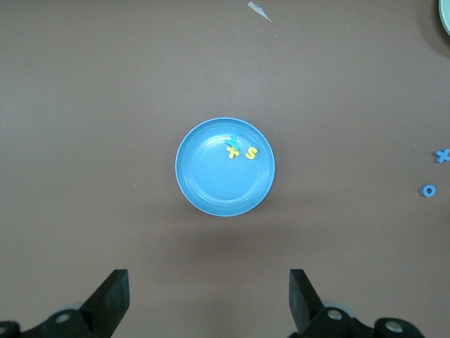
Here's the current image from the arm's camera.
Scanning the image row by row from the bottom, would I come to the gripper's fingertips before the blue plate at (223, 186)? Yes.
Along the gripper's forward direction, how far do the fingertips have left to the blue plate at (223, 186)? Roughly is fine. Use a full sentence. The forward distance from the fingertips along the gripper's pointing direction to the blue plate at (223, 186) is 0.40 m.
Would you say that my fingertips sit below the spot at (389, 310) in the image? No.
